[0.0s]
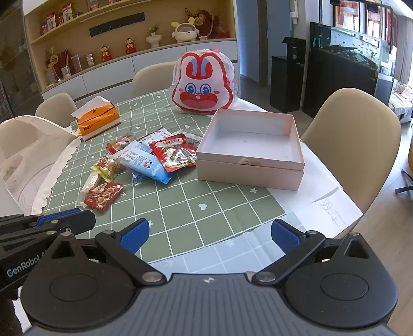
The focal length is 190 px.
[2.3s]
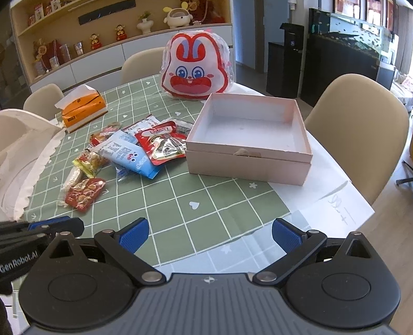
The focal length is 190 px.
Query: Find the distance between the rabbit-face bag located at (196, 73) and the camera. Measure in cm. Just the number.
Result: 49.9
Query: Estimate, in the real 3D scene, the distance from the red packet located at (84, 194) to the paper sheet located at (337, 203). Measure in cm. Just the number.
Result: 44.4
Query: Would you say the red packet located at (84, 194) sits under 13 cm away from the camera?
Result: no
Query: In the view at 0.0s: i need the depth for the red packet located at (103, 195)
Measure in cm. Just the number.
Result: 35.4
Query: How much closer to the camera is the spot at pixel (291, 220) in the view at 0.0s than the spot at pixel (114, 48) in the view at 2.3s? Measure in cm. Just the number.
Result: 79.9
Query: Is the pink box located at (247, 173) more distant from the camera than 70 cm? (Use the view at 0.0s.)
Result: no
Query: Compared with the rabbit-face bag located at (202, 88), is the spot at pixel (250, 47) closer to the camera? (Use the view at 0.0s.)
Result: no
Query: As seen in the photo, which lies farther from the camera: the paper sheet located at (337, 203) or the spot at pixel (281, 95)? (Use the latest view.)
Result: spot at pixel (281, 95)
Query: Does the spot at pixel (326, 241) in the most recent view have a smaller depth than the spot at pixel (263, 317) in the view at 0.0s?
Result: no
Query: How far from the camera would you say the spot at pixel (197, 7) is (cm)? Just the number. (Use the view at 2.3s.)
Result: 123.0
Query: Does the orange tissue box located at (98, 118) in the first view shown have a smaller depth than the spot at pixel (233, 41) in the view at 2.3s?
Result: yes
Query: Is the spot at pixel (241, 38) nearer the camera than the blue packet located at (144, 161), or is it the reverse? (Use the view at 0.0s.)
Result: blue packet located at (144, 161)
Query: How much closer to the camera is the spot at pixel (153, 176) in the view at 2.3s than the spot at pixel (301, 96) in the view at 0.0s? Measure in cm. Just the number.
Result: 188.6
